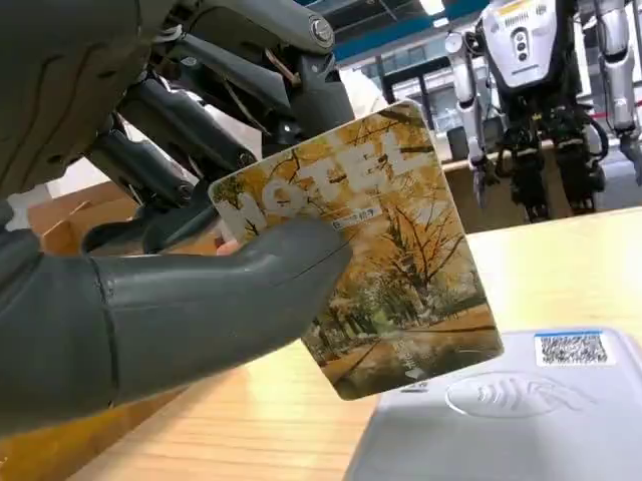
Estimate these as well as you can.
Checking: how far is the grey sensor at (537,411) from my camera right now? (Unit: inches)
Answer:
About 4.5 in.
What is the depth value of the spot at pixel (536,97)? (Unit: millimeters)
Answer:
About 1555 mm.
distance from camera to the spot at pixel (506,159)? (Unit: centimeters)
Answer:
About 170.6 cm.
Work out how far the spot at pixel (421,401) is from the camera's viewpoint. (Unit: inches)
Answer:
About 5.2 in.
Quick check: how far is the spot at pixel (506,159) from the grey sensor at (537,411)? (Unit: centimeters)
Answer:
About 176.5 cm.
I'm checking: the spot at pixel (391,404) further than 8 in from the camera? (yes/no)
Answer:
No.
